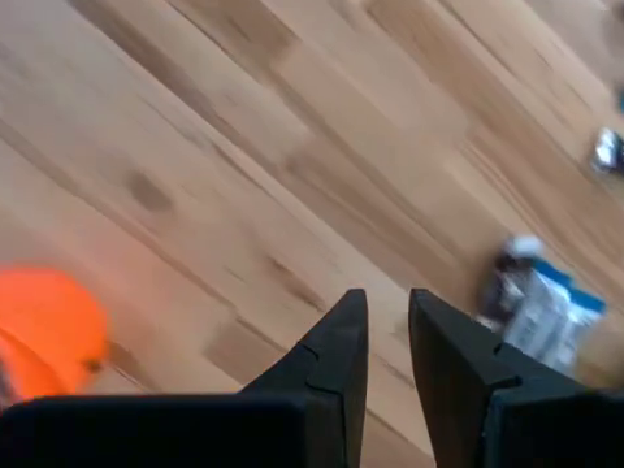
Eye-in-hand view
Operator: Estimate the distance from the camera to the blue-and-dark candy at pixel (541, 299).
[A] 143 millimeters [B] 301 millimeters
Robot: B
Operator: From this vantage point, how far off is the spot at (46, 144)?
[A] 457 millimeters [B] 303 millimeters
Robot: B
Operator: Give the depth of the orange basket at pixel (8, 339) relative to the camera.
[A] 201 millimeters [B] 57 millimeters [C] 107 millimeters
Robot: A
